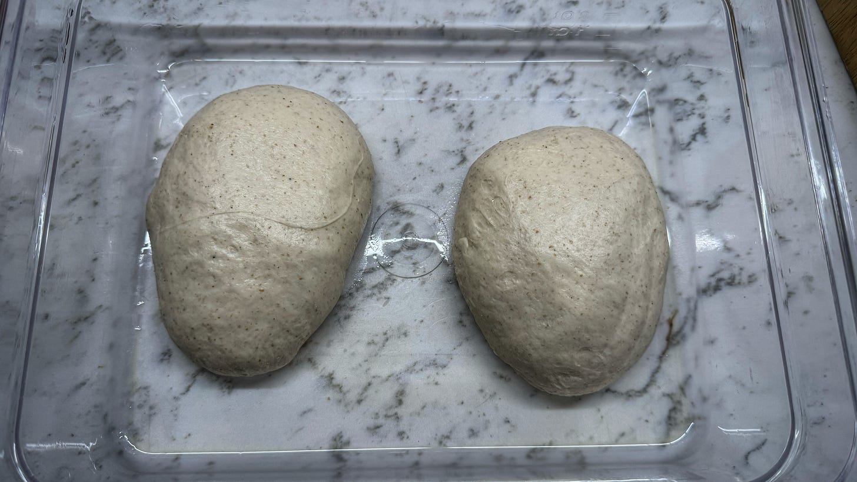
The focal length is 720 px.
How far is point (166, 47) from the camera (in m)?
0.484
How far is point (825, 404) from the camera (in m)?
0.412
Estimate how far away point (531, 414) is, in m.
0.435
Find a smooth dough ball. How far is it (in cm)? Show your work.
Position in the image: (256, 224)
Opposite edges: (215, 371), (295, 87)
Apparent span = sqrt((295 - 215)**2 + (371 - 87)**2) = 295 px
Physical span ~ 16.5 cm
Distance from the camera = focal length * physical span / apparent span = 720 * 16.5 / 295 = 40.3 cm
